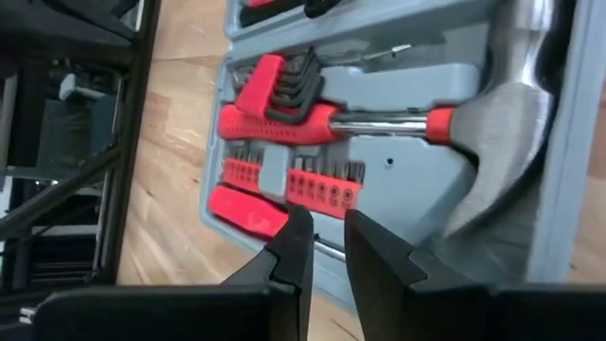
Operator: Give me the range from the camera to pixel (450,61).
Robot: 11.2 cm
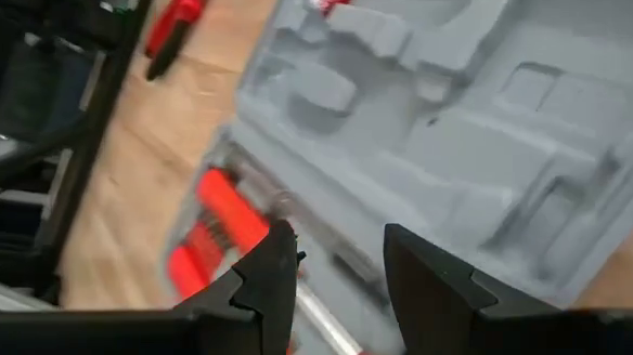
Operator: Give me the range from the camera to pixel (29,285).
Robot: 47.5 cm
